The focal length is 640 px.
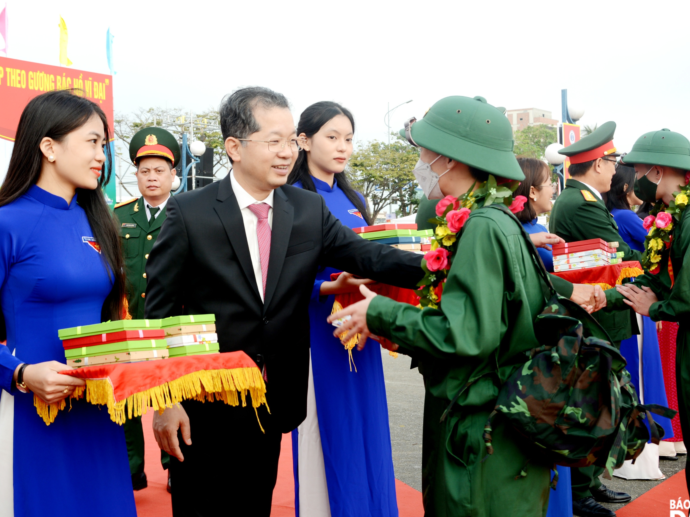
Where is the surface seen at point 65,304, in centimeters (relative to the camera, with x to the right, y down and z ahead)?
(-93, 15, 215)

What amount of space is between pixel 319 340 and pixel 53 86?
65.1ft

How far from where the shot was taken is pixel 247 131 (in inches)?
94.6

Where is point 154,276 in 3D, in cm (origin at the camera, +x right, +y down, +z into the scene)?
(-66, 6, 223)

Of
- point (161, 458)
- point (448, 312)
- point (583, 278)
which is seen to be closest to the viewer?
point (448, 312)

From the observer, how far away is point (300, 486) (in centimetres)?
300

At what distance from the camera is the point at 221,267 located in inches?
88.9

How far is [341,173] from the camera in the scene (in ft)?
11.2

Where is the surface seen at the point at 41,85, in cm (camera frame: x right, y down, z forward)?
(-917, -525, 1945)

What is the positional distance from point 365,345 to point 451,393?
117 cm

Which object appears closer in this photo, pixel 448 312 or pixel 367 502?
pixel 448 312

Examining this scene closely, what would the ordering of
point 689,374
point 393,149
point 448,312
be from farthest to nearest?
point 393,149, point 689,374, point 448,312

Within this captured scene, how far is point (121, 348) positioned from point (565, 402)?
49.9 inches

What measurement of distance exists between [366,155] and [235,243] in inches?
1184

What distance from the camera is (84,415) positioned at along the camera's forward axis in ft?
7.03

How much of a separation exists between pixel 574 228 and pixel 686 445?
170cm

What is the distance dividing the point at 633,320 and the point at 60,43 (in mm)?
20142

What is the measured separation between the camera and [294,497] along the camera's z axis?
333 cm

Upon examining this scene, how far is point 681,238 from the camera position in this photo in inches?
114

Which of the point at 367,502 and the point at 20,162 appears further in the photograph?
the point at 367,502

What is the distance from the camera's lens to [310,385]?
2992mm

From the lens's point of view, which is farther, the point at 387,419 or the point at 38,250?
the point at 387,419

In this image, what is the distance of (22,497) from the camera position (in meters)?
2.06
